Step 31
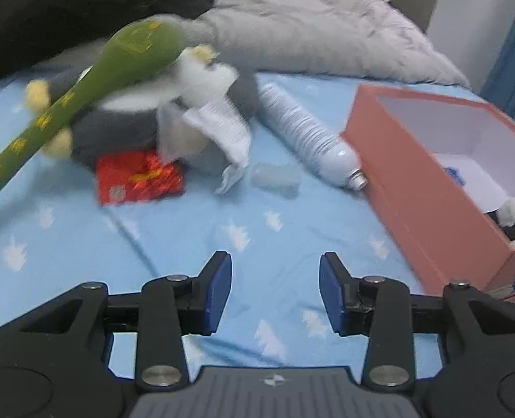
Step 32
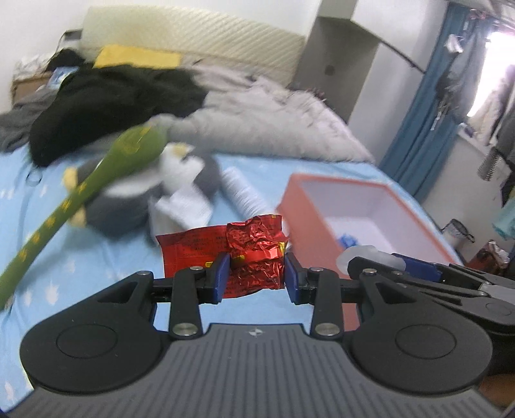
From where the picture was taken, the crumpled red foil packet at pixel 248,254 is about 0.151 metres away.
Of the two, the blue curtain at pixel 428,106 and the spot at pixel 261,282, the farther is the blue curtain at pixel 428,106.
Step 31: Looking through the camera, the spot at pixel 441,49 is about 1.916 metres away.
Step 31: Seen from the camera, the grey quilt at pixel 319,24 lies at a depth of 0.769 metres.
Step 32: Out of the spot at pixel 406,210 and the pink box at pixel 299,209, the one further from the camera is the spot at pixel 406,210.
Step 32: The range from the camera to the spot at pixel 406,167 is 2.070 metres.
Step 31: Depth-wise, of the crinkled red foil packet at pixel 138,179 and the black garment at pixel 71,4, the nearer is the crinkled red foil packet.
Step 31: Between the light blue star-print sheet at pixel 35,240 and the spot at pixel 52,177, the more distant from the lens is the spot at pixel 52,177.
